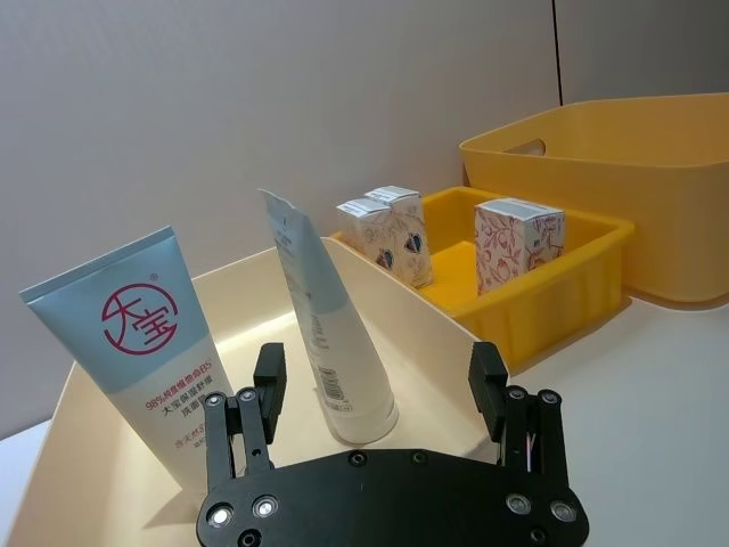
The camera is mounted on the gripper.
- the tubes at (319, 318) vs the surface at (317, 60) closest: The tubes at (319, 318)
- the surface at (157, 438) vs the surface at (284, 476) closest: The surface at (284, 476)
- the surface at (447, 341) vs the surface at (543, 318) closest: The surface at (447, 341)
- the surface at (670, 80) vs the surface at (116, 471) closest: The surface at (116, 471)
- straight-line distance the surface at (317, 60) to the tubes at (319, 318): 30.3 cm
